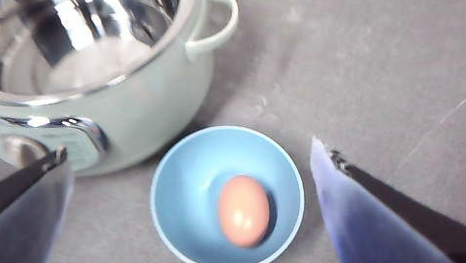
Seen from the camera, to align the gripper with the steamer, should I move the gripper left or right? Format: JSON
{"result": "left"}
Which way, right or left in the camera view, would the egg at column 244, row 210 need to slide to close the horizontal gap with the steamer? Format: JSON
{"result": "left"}
